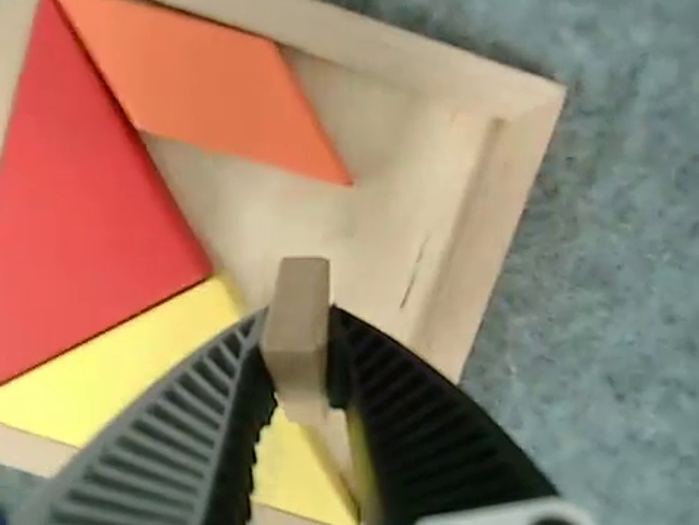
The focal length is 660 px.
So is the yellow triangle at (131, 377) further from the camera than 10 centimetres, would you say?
yes
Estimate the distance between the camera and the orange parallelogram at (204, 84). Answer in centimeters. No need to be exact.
about 14 centimetres
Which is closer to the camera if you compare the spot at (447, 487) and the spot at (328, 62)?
the spot at (447, 487)
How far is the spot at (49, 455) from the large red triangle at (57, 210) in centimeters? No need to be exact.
about 6 centimetres
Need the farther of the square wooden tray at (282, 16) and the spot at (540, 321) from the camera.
the spot at (540, 321)
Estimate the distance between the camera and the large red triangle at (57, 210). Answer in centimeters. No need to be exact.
about 14 centimetres
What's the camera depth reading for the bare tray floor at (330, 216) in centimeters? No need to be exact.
about 15 centimetres
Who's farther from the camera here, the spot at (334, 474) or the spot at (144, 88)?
the spot at (334, 474)
